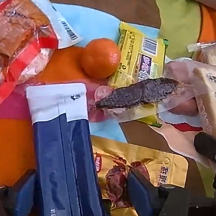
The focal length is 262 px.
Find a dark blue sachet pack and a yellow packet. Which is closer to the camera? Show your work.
Dark blue sachet pack: at (65, 162), depth: about 13.9 cm
Yellow packet: at (141, 54), depth: about 25.2 cm
Compare the depths: 13.9 < 25.2
Closer to the camera: dark blue sachet pack
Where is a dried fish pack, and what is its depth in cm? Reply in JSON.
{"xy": [138, 96], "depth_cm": 22.0}
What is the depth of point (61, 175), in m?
0.133
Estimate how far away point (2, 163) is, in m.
0.157
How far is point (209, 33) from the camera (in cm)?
30.7
